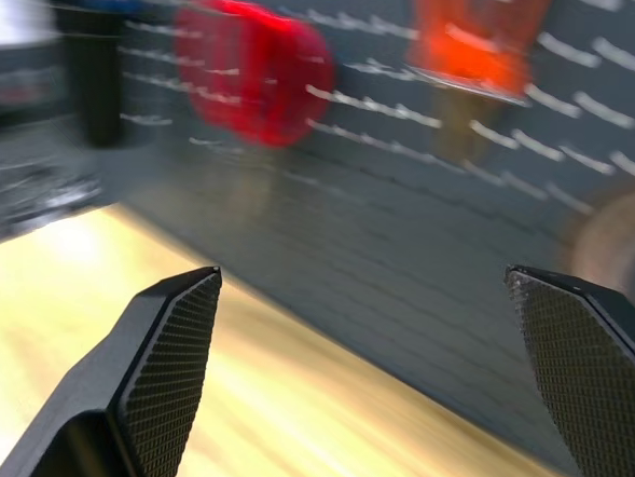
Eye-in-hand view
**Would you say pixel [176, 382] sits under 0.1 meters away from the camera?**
Yes

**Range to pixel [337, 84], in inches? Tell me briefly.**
From the viewpoint of this photo, pixel [337, 84] is 10.9 inches away.

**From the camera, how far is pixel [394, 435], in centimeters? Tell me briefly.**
The range from the camera to pixel [394, 435] is 32.3 centimeters.

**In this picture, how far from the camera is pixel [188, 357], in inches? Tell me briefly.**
In this image, the depth of pixel [188, 357] is roughly 3.3 inches.

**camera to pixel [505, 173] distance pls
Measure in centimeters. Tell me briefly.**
The estimated depth of pixel [505, 173] from the camera is 23.9 centimeters.

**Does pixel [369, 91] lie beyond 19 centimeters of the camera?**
Yes

